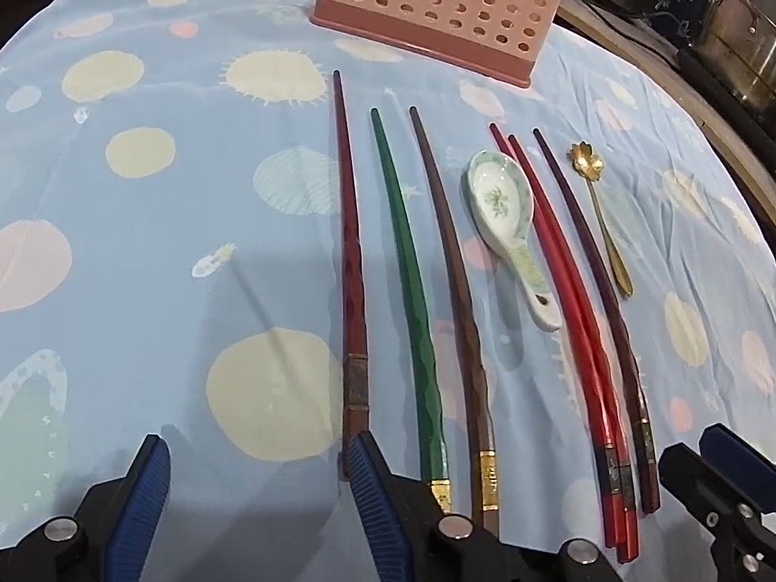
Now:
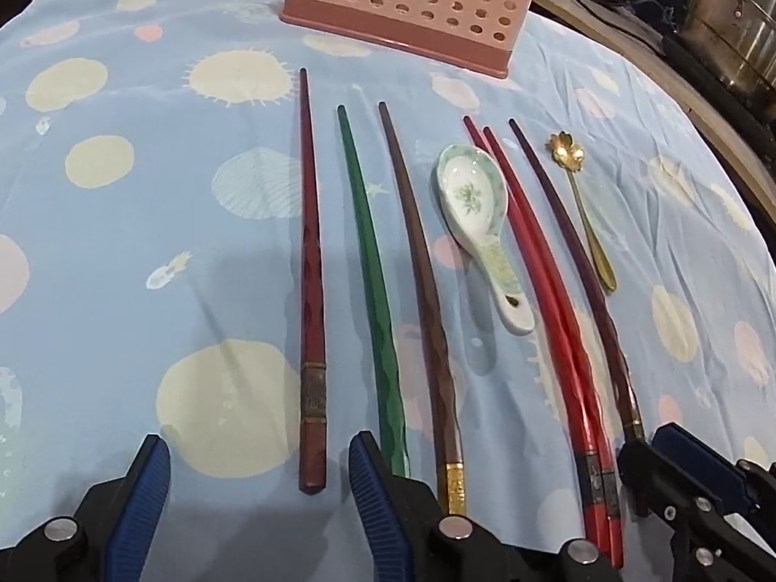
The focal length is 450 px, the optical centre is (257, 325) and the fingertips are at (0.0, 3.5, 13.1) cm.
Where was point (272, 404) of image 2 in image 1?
[317, 393]
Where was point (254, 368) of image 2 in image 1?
[300, 357]
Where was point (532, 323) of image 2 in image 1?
[560, 320]
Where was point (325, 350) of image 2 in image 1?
[366, 342]
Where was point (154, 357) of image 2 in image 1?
[202, 343]
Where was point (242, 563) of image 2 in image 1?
[272, 554]
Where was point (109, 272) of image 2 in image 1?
[151, 261]
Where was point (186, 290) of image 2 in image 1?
[232, 280]
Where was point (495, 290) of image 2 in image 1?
[526, 289]
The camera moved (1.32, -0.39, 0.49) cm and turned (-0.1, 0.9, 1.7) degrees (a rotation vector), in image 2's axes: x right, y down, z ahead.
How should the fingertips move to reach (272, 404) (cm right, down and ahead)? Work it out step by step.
Same point in image 1: (317, 393)
Lens distortion: small
With the camera's turn undone = (317, 393) rotated by (0.1, -0.9, -1.7) degrees = (312, 390)
Shift in x = 312 - 272 = 40 px
Pixels from centre = 312 - 257 = 55 px
Depth = (focal length × move right - pixels from centre × move ahead) / shift = (450 × 1.32 - 55 × 0.49) / 40 = (594 - 26.95) / 40 = 567.05 / 40 = 14.2 cm
Right of the camera = (x - centre x) × depth / focal length = (272 - 257) × 14.2 / 450 = 0.5 cm
Down from the camera = (y - centre y) × depth / focal length = (404 - 325) × 14.2 / 450 = 2.5 cm
Offset = (right, down, depth) - fingertips = (0.5, 2.5, 14.2) - (0.0, 3.5, 13.1) = (0.5, -1.0, 1.1) cm
Between the fingers? maybe
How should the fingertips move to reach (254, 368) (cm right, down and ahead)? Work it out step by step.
Same point in image 1: (300, 357)
Lens distortion: small
With the camera's turn undone = (300, 357) rotated by (0.1, -0.9, -1.7) degrees = (294, 355)
Shift in x = 294 - 254 = 40 px
Pixels from centre = 294 - 257 = 37 px
Depth = (focal length × move right - pixels from centre × move ahead) / shift = (450 × 1.32 - 37 × 0.49) / 40 = (594 - 18.13) / 40 = 575.87 / 40 = 14.4 cm
Right of the camera = (x - centre x) × depth / focal length = (254 - 257) × 14.4 / 450 = -0.1 cm
Down from the camera = (y - centre y) × depth / focal length = (368 - 325) × 14.4 / 450 = 1.4 cm
Offset = (right, down, depth) - fingertips = (-0.1, 1.4, 14.4) - (0.0, 3.5, 13.1) = (-0.1, -2.1, 1.3) cm
Between the fingers? no
